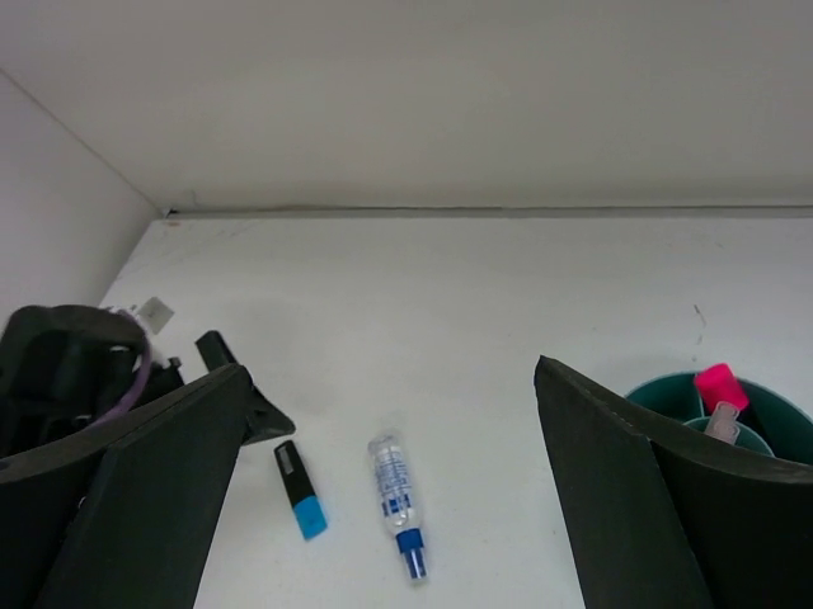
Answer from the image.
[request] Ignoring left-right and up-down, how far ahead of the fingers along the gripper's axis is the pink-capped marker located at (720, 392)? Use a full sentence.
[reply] For the fingertips to be even with the pink-capped marker located at (720, 392), the arm must advance 9.5 centimetres.
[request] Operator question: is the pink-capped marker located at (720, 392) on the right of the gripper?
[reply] yes
